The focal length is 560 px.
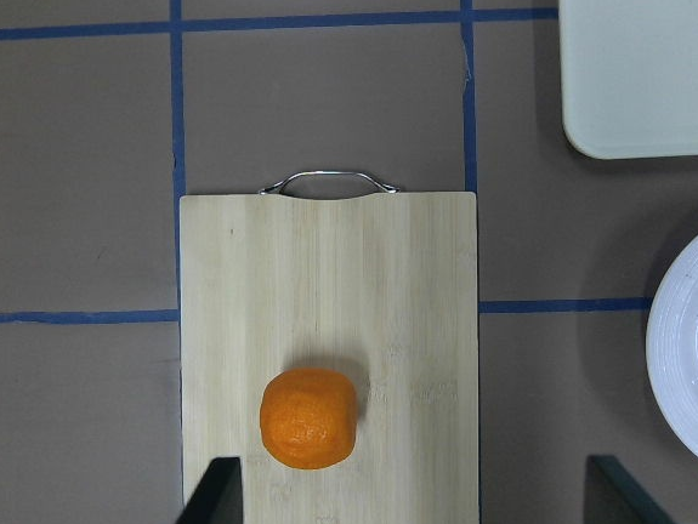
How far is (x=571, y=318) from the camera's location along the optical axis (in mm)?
455

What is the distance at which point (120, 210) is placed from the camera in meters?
0.479

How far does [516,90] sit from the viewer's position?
45.6 centimetres

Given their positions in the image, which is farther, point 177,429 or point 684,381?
point 177,429

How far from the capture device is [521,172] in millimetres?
456

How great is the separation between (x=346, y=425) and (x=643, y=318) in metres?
0.258

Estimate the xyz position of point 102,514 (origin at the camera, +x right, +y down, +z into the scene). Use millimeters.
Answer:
(-210, 216, 482)

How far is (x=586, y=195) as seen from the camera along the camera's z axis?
45.3 centimetres

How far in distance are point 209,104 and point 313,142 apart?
9.3cm

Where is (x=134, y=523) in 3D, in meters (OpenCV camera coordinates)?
(-0.182, 0.222, 0.480)

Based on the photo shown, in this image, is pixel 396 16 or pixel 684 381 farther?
pixel 396 16

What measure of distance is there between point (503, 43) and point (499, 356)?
0.257 m

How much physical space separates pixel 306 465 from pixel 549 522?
215mm

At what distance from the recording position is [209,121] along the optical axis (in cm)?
47.3

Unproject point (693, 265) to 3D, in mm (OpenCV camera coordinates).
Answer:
(262, 2, 418)

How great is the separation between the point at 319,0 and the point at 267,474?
39.4 centimetres

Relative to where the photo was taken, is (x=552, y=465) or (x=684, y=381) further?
(x=552, y=465)

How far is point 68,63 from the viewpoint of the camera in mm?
482

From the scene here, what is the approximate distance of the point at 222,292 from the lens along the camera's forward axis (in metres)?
0.462

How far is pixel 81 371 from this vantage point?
482mm

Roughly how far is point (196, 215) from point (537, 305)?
289 mm
